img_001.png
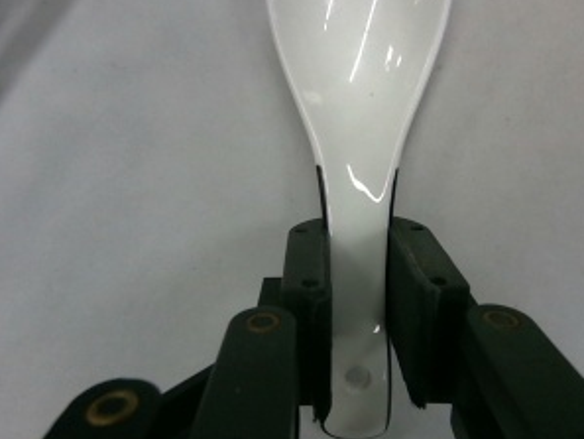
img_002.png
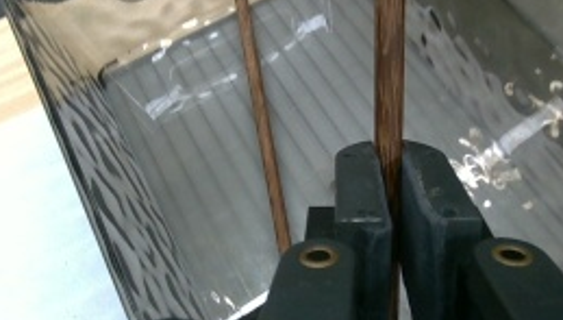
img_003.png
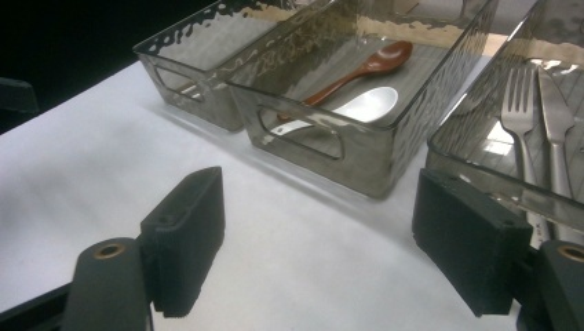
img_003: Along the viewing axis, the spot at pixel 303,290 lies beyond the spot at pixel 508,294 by 134 mm.
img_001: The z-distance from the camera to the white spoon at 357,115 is 87 mm.
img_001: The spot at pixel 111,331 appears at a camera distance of 114 mm.
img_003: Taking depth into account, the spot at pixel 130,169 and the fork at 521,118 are 384 mm apart.
